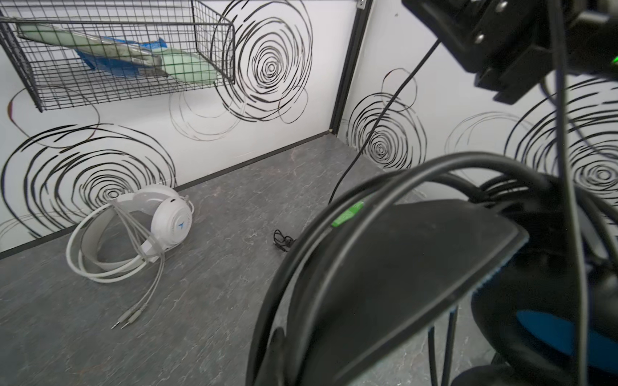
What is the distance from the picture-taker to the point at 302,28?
671 millimetres

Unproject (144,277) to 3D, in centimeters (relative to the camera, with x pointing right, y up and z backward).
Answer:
(-32.7, -15.8, -45.9)

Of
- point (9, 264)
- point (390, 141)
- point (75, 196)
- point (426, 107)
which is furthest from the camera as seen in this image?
point (390, 141)

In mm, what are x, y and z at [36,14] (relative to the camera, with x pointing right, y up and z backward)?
(-387, 237, -326)

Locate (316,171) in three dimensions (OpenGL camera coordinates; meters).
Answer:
(0.023, 0.062, -0.775)

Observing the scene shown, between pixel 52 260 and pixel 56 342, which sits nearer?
pixel 56 342

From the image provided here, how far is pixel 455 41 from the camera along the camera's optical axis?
0.629ft

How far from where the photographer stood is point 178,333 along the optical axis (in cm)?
40.4

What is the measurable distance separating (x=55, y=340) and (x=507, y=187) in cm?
60.7

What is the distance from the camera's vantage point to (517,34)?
0.17 meters

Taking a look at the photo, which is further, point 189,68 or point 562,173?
point 189,68

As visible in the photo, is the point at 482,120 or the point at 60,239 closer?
the point at 60,239

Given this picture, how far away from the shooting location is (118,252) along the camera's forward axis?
1.591ft

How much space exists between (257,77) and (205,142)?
0.722 feet

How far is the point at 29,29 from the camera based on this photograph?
0.774 feet

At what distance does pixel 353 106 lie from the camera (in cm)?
91.6

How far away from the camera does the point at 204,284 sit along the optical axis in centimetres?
47.1

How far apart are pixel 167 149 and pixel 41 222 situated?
0.30 meters

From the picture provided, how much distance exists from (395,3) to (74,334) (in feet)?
3.29

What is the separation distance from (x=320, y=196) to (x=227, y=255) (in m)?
0.30

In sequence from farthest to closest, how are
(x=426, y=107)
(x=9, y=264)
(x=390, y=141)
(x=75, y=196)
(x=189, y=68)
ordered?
(x=390, y=141), (x=426, y=107), (x=75, y=196), (x=9, y=264), (x=189, y=68)

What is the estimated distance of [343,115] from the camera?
964mm

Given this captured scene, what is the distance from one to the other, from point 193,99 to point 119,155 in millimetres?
210
